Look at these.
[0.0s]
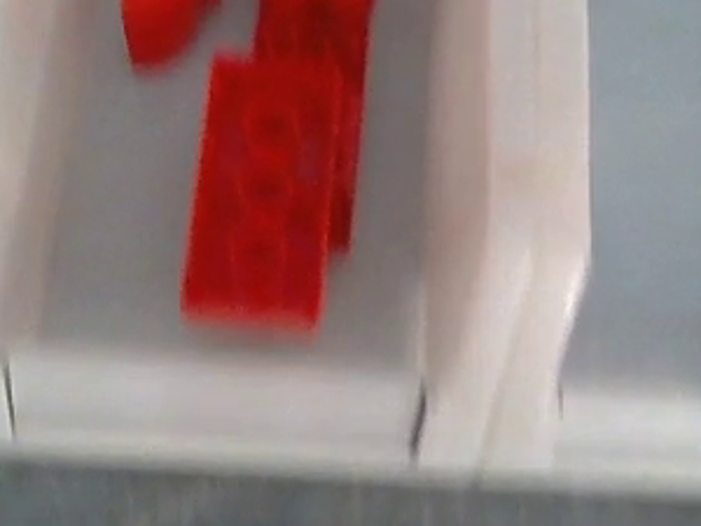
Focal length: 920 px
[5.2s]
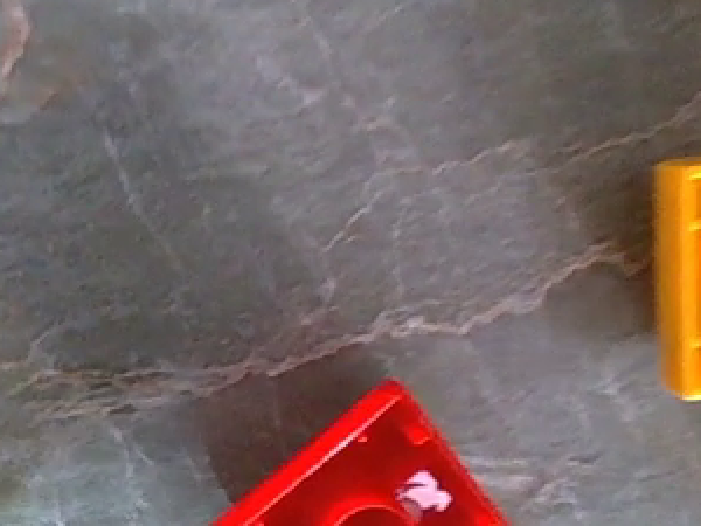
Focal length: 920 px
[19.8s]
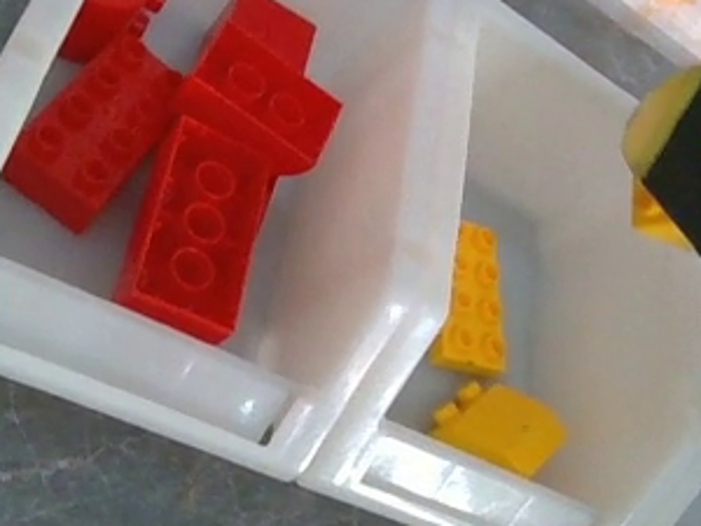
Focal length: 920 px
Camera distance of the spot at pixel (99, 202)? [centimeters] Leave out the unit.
27.9
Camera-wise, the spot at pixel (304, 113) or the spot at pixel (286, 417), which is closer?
spot at pixel (286, 417)
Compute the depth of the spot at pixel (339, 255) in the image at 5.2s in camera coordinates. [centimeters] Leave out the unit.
13.1
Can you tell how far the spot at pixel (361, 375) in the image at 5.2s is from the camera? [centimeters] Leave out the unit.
13.4
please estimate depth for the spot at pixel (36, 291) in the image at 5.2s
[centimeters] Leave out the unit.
12.1
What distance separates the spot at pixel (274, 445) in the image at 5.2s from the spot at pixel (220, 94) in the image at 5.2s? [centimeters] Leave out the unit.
5.0
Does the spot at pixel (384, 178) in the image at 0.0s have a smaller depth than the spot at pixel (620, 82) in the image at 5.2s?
no
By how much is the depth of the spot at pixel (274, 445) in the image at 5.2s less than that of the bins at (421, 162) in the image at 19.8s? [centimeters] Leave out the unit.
14.6
